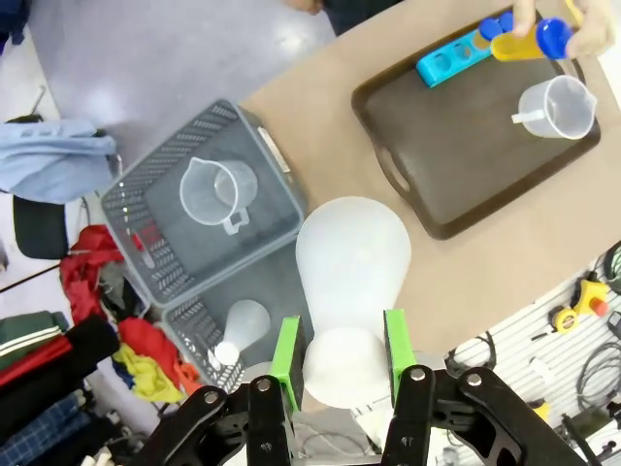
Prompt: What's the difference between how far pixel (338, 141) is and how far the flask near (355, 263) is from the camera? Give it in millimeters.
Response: 382 mm

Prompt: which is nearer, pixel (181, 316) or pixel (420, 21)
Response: pixel (420, 21)

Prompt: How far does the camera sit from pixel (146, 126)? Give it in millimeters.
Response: 1560 mm

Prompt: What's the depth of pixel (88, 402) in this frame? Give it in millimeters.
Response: 2070 mm

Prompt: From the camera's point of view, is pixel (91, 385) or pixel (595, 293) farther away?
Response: pixel (91, 385)

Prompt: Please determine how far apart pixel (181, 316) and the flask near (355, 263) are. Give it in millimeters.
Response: 503 mm

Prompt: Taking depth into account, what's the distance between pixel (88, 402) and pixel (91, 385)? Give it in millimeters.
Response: 175 mm

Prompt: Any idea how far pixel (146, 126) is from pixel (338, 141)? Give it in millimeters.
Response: 1374 mm

